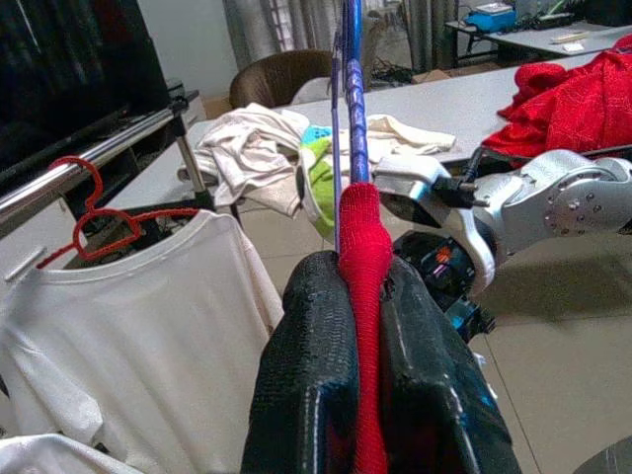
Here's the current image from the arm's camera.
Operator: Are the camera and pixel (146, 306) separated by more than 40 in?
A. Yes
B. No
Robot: B. No
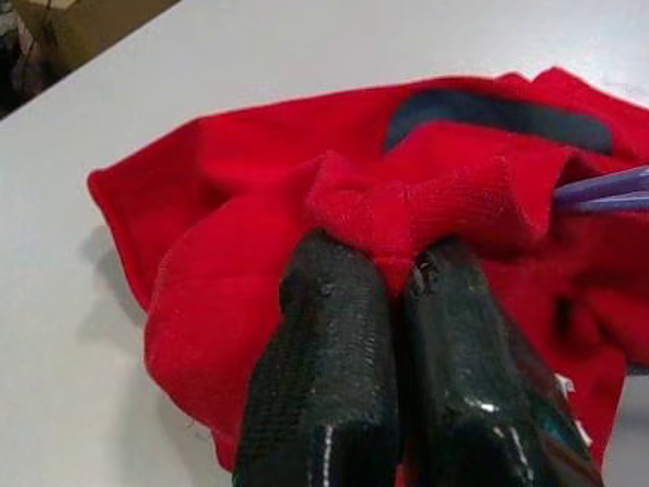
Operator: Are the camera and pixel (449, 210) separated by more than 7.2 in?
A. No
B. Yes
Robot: A. No
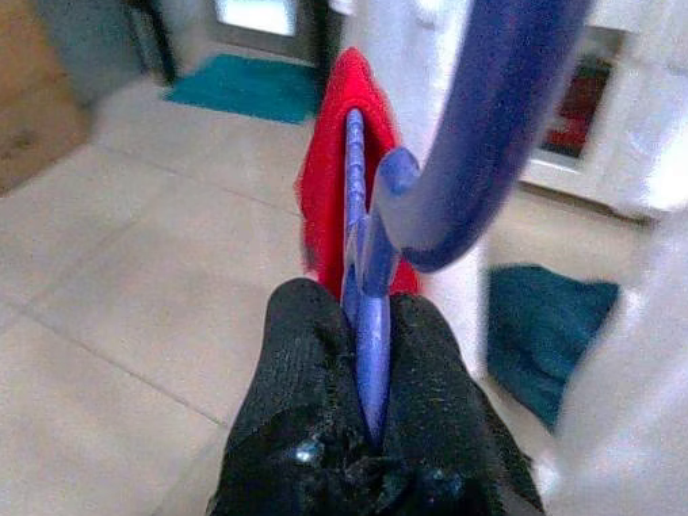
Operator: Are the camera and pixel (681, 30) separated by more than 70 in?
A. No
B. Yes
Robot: A. No
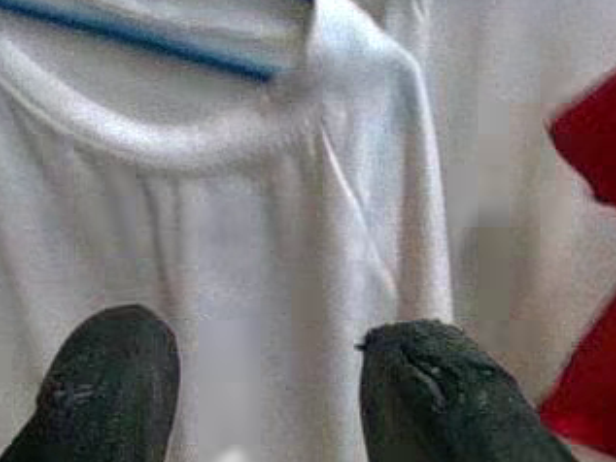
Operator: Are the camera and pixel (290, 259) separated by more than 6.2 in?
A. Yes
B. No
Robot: A. Yes
